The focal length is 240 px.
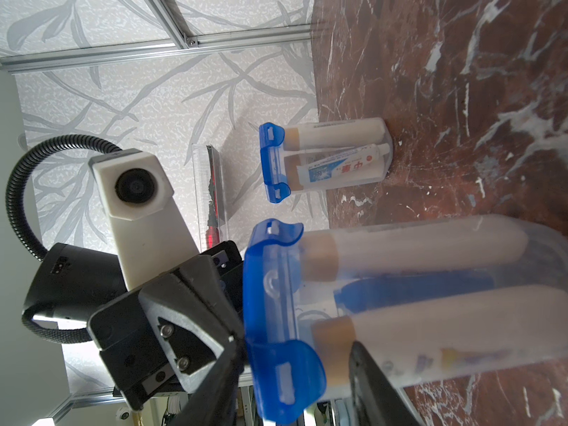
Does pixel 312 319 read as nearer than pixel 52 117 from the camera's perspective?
Yes

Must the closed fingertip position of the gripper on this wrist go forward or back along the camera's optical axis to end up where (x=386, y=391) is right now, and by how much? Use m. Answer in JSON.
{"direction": "back", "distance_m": 0.028}

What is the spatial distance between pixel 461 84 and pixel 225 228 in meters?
0.711

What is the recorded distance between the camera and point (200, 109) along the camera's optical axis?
78.7 centimetres

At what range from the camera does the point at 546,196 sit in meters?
0.112

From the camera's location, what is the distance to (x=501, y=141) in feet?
0.435

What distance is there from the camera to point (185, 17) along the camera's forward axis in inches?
26.35

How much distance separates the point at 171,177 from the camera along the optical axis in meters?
0.800

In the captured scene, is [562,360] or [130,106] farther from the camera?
[130,106]

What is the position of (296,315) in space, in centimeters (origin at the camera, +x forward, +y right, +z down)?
(9.5, 0.5, 3.8)

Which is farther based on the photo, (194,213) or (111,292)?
(194,213)

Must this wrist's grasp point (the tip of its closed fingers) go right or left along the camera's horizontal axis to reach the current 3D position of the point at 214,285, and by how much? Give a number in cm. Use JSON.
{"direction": "left", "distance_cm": 4.3}

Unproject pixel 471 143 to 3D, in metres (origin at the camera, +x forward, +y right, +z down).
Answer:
(0.155, 0.125, -0.043)

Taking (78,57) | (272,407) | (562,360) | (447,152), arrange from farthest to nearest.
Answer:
(78,57) → (447,152) → (562,360) → (272,407)

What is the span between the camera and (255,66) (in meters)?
0.778

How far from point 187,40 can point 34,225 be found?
730mm

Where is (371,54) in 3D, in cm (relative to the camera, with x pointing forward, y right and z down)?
(29.7, 11.0, -18.4)

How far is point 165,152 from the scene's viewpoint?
31.30 inches

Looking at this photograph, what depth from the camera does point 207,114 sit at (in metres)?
0.788

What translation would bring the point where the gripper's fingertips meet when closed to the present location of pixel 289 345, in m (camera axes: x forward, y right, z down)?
(-0.005, -0.002, -0.005)

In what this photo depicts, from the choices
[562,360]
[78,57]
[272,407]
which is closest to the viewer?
[272,407]

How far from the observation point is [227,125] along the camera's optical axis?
79.0 centimetres

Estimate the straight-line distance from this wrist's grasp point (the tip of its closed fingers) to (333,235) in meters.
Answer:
0.052

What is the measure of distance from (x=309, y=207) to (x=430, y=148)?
1.999ft

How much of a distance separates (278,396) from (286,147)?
0.217 meters

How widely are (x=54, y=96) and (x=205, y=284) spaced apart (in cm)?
101.6

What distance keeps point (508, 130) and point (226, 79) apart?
2.643 ft
